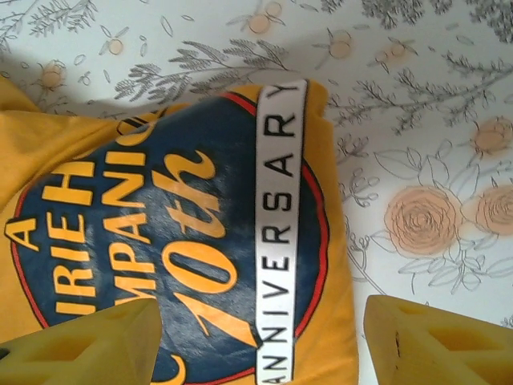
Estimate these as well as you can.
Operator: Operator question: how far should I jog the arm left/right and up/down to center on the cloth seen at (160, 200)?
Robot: Jog 4.3 cm to the left and 1.1 cm up.
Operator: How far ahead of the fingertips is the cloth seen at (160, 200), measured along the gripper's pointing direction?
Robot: 5.2 cm.
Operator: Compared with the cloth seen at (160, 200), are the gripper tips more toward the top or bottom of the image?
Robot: The gripper tips are closer to the bottom edge than the cloth seen at (160, 200).
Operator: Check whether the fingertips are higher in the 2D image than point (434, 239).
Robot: No.
